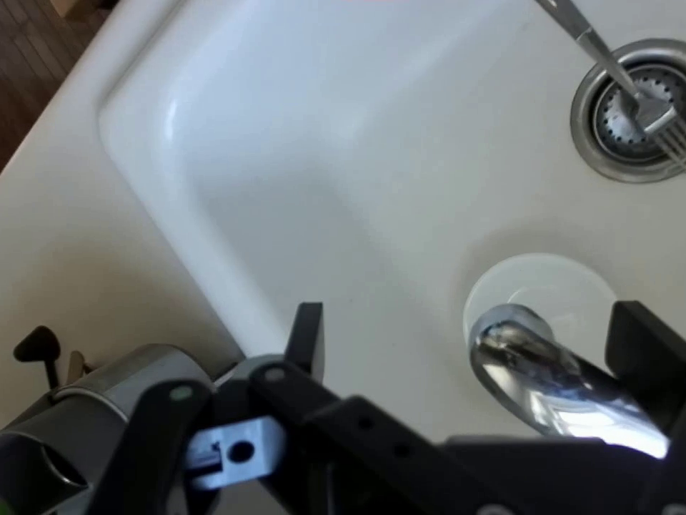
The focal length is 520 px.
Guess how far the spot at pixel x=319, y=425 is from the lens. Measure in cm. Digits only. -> 9.1
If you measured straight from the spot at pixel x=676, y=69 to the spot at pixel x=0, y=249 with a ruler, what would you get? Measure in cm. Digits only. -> 61.2
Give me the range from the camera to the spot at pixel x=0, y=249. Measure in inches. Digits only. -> 20.2
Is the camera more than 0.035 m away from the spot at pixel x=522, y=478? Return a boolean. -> true
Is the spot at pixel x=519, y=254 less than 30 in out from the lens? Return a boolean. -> true
